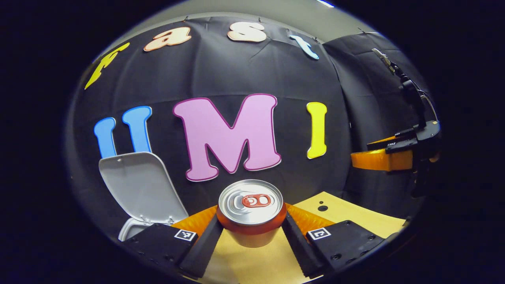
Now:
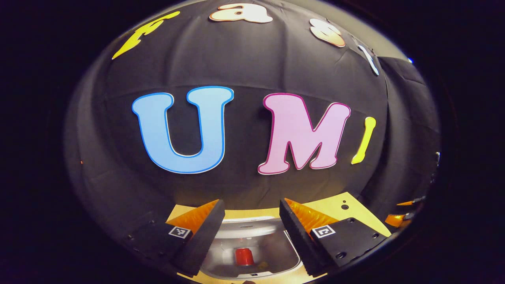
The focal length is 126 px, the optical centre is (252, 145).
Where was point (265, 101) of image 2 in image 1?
[174, 110]
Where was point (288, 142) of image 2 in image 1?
[206, 144]
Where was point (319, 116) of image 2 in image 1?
[235, 112]
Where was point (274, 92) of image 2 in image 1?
[183, 100]
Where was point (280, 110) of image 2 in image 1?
[188, 115]
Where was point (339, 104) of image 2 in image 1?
[258, 95]
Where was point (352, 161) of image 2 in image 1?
[308, 156]
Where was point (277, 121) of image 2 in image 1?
[188, 126]
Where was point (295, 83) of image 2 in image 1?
[202, 86]
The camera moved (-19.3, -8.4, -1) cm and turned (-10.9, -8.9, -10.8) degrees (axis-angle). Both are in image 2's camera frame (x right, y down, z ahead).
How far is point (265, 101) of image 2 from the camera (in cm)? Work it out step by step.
In image 1: (174, 110)
Lens distortion: too large to triangulate
Depth ≈ 33.2 cm
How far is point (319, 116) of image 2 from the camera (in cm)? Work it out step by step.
In image 1: (235, 112)
Lens distortion: too large to triangulate
Depth ≈ 37.1 cm
